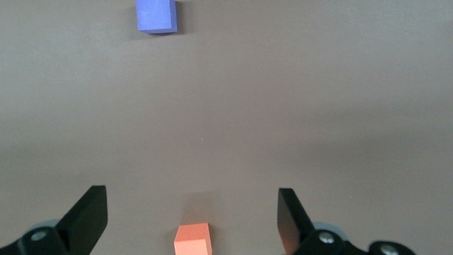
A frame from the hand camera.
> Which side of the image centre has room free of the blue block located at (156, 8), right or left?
right
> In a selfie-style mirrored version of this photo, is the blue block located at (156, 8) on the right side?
yes
